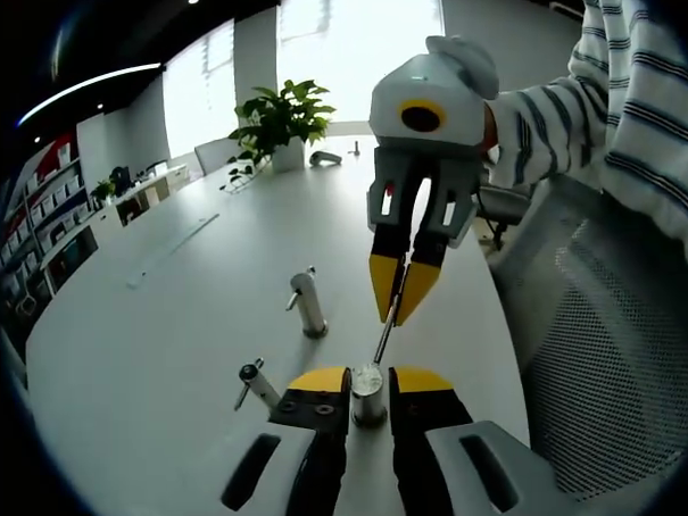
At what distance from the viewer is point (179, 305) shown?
27.6 cm

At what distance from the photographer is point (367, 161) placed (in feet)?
2.83

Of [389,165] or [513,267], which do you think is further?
[513,267]

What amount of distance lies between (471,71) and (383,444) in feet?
0.81

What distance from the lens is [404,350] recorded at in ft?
0.66

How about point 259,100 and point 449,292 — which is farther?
point 259,100

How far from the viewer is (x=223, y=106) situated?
2.48 m

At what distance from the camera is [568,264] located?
186 mm

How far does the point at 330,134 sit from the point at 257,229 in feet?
7.50

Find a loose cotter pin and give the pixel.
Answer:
[384,336]

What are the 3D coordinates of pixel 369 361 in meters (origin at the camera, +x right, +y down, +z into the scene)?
(0.021, 0.090, 0.196)

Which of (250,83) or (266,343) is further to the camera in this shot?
(250,83)

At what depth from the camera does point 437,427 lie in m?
0.06

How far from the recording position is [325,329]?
0.23 metres

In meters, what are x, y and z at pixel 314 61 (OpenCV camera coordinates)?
(-0.367, -2.061, 1.914)

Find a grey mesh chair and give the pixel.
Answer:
(622,349)

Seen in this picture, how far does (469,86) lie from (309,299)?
0.19 m

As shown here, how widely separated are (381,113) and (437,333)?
0.19 metres

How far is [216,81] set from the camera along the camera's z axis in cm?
227.8
